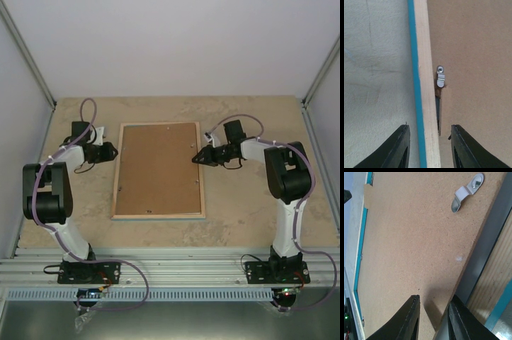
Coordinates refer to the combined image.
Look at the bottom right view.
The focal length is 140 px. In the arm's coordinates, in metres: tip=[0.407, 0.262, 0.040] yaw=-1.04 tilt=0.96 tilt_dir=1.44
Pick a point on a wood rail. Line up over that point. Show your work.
Wood rail: at (510, 252)
Where the gripper would land: (442, 300)
Offset right in the image ~ 0.041 m
Offset up in the image ~ 0.034 m
Image right, in the arm's axes = (cos(yaw), sin(yaw)) = (cos(-1.04), sin(-1.04)) = (0.506, -0.862)
Image up, in the arm's axes = (-sin(yaw), cos(yaw)) = (0.862, 0.506)
Move = offset right * image right + offset up * image up = 0.041 * (0.506, -0.862) + 0.034 * (0.862, 0.506) = (0.050, -0.018) m
Goal = tip + move = (0.407, 0.262) + (0.050, -0.018) = (0.457, 0.244) m
Distance to move = sqrt(0.050**2 + (-0.018)**2) = 0.053 m
Lined up before the move (within 0.02 m)? 0.053 >= 0.02, so no
